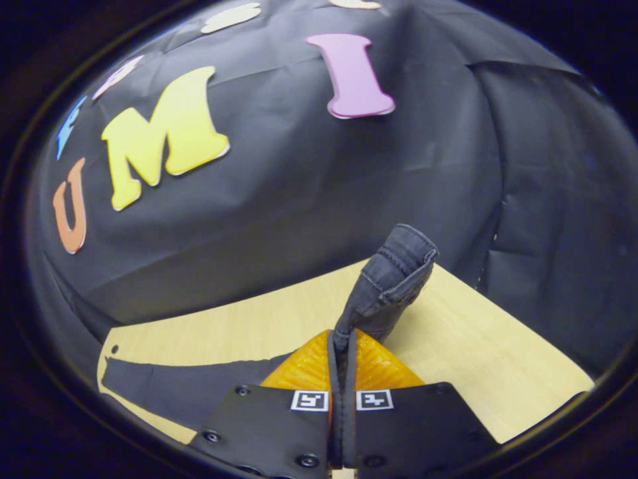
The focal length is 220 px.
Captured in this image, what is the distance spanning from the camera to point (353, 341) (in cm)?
11.7

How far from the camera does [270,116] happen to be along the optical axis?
1.146ft

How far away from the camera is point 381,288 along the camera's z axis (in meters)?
0.126

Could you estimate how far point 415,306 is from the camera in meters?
0.315

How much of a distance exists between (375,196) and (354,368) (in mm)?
448

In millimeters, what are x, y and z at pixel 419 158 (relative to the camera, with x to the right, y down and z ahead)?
(250, -237, 461)

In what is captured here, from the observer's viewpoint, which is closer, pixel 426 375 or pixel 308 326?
pixel 426 375

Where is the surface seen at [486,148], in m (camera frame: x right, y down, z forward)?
(0.502, -0.331, 0.443)

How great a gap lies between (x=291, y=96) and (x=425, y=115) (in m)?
0.341

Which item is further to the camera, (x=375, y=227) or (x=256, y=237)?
(x=375, y=227)

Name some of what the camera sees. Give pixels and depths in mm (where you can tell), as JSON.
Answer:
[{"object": "table", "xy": [485, 359], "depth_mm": 167}, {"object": "legs", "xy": [181, 385]}]

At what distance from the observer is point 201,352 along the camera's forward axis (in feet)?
1.077

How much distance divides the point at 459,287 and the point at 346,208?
30.7cm

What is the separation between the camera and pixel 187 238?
41.2 cm

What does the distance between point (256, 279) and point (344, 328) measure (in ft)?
1.316

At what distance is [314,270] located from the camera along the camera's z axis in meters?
0.522

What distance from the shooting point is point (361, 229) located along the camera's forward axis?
0.506 meters
